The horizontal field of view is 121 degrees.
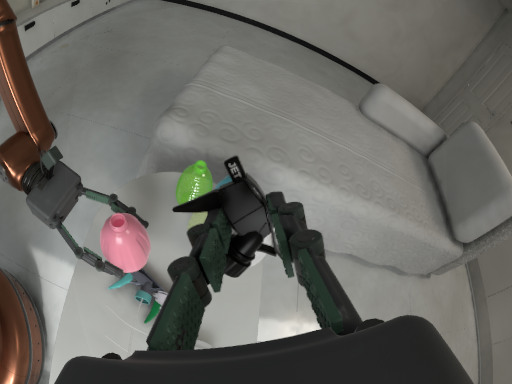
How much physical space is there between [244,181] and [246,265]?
0.219 feet

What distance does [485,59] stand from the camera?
197.6 cm

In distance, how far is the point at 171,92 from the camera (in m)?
1.375

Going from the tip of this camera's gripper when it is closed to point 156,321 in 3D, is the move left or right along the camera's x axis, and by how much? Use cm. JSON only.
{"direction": "left", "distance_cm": 3.2}

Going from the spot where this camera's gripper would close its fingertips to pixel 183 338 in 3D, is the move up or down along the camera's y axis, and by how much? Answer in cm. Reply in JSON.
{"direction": "down", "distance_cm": 3.5}

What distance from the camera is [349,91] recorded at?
8.134 feet

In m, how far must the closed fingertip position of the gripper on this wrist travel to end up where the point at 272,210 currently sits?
0.025

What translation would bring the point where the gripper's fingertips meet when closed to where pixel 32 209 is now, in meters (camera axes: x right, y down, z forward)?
(-0.343, 0.004, 0.096)

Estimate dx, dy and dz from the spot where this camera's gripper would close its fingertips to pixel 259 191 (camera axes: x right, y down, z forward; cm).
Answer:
(0.8, -2.3, 0.1)

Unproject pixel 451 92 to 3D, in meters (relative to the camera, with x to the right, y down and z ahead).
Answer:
(3.013, -1.533, 2.675)

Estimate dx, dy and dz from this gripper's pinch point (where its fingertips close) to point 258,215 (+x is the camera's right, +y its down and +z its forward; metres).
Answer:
(0.007, -0.006, 0.009)

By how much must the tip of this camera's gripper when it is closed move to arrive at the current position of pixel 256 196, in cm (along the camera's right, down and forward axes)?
(0.6, -2.0, 0.5)

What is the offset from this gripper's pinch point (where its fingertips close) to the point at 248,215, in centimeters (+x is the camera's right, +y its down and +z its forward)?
(0.0, -0.6, 0.9)

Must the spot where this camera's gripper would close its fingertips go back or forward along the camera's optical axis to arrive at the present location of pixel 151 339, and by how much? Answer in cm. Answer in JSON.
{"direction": "back", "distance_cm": 10.0}

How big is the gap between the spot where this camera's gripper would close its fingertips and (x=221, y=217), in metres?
0.020

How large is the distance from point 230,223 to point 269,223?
0.029m

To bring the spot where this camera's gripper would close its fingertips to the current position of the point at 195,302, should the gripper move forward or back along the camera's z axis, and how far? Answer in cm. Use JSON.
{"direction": "back", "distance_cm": 6.5}

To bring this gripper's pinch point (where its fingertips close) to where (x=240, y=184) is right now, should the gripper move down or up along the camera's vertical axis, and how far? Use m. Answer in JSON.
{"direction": "up", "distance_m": 0.028}

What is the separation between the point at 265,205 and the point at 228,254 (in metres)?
0.047

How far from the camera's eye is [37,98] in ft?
0.944
